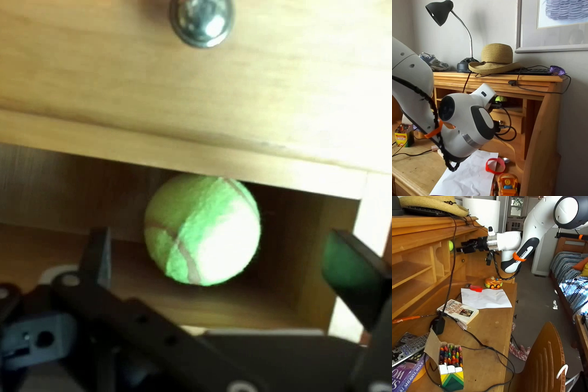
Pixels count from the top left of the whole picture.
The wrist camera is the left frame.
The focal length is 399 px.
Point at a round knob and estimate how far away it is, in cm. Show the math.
Position in the image: (202, 22)
Opposite edges: (171, 24), (233, 24)
Size in the image = 233 - 171 = 62 px
True size ≈ 2.0 cm
Distance from the camera = focal length · true size / size in the image = 399 · 2.0 / 62 = 12.9 cm
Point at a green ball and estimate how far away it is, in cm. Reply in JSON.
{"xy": [202, 231], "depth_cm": 20.2}
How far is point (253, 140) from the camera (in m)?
0.153
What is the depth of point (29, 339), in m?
0.112
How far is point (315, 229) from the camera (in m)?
0.215
